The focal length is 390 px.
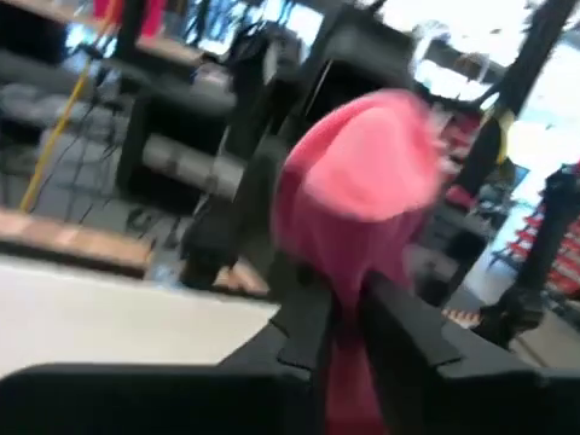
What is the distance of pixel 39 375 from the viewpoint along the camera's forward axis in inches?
1.38

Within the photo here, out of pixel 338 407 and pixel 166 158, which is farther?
pixel 166 158

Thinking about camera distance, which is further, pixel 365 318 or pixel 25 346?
pixel 25 346

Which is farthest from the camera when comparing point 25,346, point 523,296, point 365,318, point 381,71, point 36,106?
point 36,106

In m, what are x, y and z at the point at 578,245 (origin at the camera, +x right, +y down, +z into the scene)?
(2.457, 0.242, 3.187)

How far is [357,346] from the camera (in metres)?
0.100

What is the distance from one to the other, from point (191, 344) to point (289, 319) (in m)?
0.277

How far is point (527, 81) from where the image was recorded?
0.551 metres

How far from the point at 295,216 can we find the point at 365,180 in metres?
0.020

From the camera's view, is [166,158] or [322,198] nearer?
[322,198]

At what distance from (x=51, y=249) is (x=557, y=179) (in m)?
0.879

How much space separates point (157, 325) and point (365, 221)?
0.868ft

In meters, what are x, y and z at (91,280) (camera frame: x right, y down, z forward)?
(-0.142, 0.045, 0.286)

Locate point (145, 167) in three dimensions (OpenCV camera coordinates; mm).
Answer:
(-78, -27, 215)

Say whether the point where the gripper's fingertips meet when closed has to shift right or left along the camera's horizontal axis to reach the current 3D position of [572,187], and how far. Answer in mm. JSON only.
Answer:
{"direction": "right", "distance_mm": 491}

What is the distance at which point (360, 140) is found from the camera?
10.3cm

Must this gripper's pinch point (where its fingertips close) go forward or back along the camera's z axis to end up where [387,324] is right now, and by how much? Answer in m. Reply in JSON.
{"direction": "back", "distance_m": 0.031}

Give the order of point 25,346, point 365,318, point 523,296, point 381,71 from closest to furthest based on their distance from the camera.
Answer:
point 365,318 < point 381,71 < point 25,346 < point 523,296

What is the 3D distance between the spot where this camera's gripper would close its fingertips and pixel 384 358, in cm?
3.1

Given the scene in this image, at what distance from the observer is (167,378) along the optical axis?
0.113ft

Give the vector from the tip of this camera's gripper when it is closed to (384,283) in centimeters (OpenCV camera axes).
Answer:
(0.7, -0.4, -1.6)

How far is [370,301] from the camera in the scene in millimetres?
89

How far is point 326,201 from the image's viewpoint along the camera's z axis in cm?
9.7

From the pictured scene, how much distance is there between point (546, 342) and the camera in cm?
256.7

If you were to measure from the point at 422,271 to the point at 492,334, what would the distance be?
0.672m

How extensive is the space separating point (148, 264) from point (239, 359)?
63.2 cm

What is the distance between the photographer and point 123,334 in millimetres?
308
